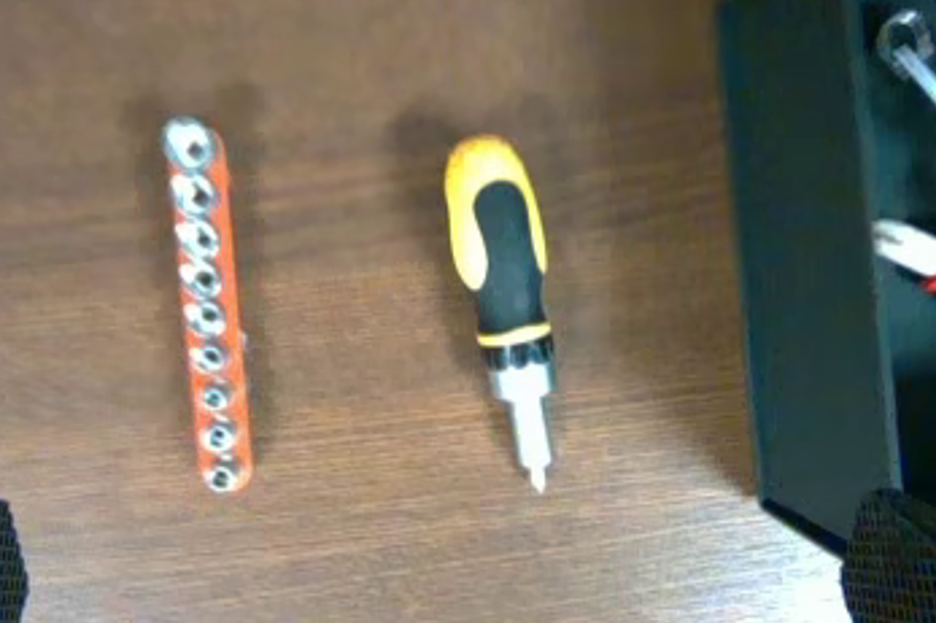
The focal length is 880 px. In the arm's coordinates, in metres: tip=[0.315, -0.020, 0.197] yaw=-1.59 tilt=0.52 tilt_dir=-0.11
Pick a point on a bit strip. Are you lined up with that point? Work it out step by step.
Bit strip: pixel (209, 306)
Going straight down, the gripper lands at: (402, 370)
Error right in the image: about -0.062 m
Error up in the image: about 0.022 m
Image right, in the arm's axes = (cos(yaw), sin(yaw)) = (cos(-1.59), sin(-1.59)) = (-0.019, -1.000)
Image up, in the arm's axes = (-sin(yaw), cos(yaw)) = (1.000, -0.019)
Move = error right * image right + error up * image up = -0.062 * (-0.019, -1.000) + 0.022 * (1.000, -0.019) = (0.023, 0.062) m
Goal = tip + move = (0.315, -0.020) + (0.023, 0.062) = (0.338, 0.042) m
Distance to move = sqrt(0.023^2 + 0.062^2) = 0.066 m
Lined up (within 0.02 m)? 0.066 >= 0.02, so no
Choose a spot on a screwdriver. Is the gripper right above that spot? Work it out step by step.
Screwdriver: pixel (500, 295)
Going straight down, the gripper lands at: (402, 370)
Error right in the image: about 0.030 m
Error up in the image: about 0.027 m
Image right, in the arm's axes = (cos(yaw), sin(yaw)) = (cos(-1.59), sin(-1.59)) = (-0.019, -1.000)
Image up, in the arm's axes = (-sin(yaw), cos(yaw)) = (1.000, -0.019)
Move = error right * image right + error up * image up = 0.030 * (-0.019, -1.000) + 0.027 * (1.000, -0.019) = (0.026, -0.031) m
Goal = tip + move = (0.315, -0.020) + (0.026, -0.031) = (0.341, -0.051) m
Distance to move = sqrt(0.026^2 + (-0.031)^2) = 0.040 m
Lined up (within 0.02 m)? 0.040 >= 0.02, so no
